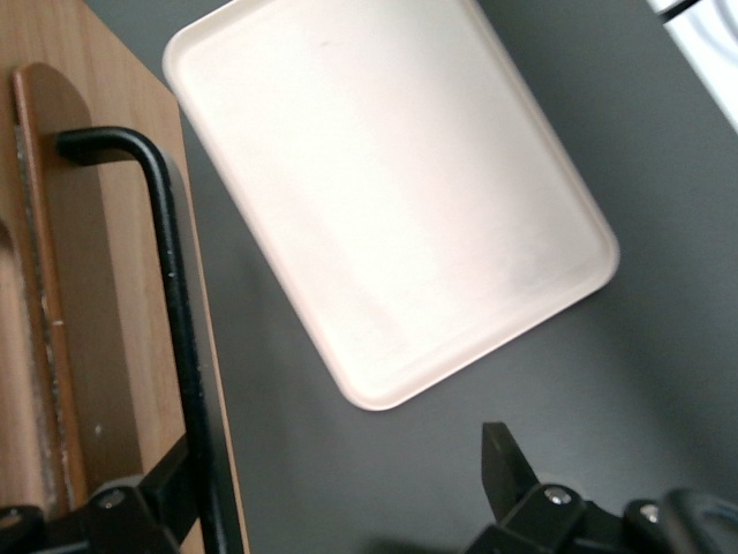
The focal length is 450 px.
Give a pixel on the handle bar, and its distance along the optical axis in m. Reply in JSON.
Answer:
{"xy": [173, 290], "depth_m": 0.124}

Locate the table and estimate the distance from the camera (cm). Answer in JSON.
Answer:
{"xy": [657, 173], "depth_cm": 40.4}

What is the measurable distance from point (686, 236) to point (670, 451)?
0.642 feet

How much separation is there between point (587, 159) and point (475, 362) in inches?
8.33

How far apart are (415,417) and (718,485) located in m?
0.278

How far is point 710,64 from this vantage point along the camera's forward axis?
0.415 metres

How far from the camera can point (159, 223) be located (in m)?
0.127

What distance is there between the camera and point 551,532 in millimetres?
83

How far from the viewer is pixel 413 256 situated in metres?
0.398

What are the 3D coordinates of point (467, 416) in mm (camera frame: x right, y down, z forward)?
(83, 123, 394)

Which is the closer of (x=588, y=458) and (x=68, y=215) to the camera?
(x=68, y=215)

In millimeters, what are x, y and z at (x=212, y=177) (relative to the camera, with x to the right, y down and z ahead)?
(-146, -91, 399)

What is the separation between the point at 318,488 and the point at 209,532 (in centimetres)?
30.0

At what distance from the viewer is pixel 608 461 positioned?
0.394 metres

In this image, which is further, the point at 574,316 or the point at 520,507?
the point at 574,316

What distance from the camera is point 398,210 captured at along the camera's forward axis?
1.311ft

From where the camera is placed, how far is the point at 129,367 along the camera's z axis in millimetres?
152

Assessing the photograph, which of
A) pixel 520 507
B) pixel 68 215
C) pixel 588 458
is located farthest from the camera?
pixel 588 458

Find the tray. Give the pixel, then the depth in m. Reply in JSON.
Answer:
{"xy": [392, 196], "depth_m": 0.400}

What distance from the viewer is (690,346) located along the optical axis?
398mm
